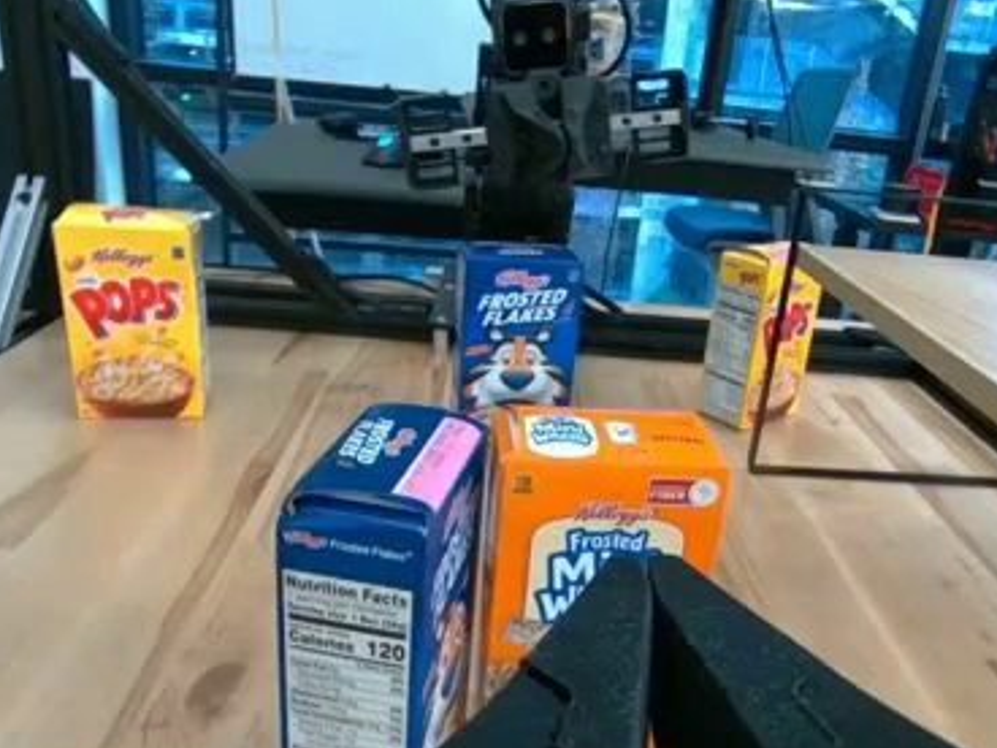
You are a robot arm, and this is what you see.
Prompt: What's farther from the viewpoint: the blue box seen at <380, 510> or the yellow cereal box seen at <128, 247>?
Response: The yellow cereal box

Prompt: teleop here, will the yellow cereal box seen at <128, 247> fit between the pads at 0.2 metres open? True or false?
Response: True

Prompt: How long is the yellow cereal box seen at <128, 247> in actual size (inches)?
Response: 4.9 inches

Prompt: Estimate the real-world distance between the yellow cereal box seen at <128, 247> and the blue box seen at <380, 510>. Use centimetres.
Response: 36.4 centimetres

